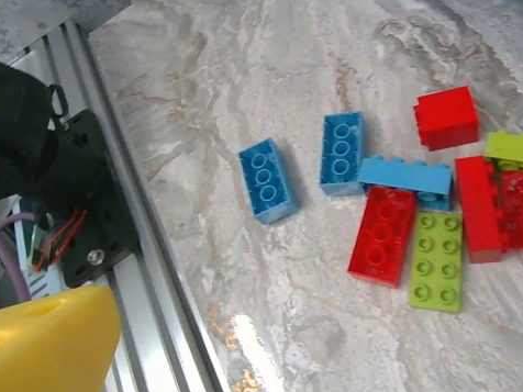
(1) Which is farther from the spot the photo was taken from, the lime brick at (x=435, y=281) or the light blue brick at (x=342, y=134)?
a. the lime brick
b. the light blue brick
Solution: b. the light blue brick
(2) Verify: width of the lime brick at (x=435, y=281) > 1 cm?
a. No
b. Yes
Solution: b. Yes
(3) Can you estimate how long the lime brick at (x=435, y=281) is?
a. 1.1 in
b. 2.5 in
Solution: b. 2.5 in
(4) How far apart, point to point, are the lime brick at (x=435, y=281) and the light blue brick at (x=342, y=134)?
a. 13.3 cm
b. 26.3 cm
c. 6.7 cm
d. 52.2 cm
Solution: a. 13.3 cm
